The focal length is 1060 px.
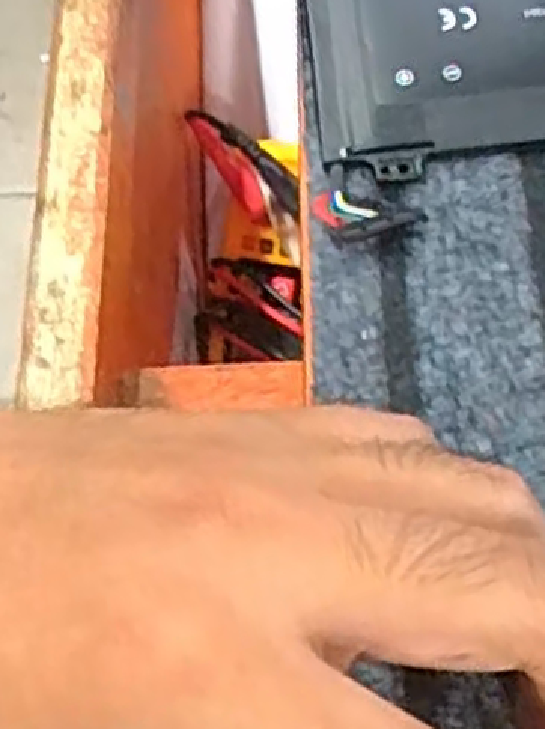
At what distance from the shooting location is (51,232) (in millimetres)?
257

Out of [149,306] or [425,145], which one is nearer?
[425,145]

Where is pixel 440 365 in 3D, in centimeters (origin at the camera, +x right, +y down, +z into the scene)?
(3.7, 0.0, 23.1)

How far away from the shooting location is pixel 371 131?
0.25 m

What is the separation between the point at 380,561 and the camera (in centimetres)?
16.0

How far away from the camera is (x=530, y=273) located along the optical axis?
0.24 metres

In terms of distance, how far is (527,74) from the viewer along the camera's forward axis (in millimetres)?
253

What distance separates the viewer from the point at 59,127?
268mm

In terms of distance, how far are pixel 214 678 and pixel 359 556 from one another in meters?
0.03

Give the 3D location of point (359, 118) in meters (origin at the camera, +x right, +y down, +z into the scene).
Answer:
(0.021, -0.060, 0.252)

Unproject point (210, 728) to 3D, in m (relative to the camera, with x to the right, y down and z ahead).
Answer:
(-0.008, 0.048, 0.145)

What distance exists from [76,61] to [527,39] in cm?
11.7

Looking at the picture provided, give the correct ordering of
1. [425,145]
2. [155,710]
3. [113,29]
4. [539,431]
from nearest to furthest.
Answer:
1. [155,710]
2. [539,431]
3. [425,145]
4. [113,29]

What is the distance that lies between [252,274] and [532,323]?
0.542 ft

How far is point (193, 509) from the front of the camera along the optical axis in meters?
0.17

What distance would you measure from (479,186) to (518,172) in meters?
0.01

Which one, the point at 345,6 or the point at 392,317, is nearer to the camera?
the point at 392,317

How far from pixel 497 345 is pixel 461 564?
83mm

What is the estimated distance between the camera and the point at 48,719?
5.94 inches

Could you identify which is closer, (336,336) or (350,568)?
(350,568)

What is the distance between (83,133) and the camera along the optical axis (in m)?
0.27

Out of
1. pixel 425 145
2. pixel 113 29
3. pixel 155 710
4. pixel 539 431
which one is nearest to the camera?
pixel 155 710
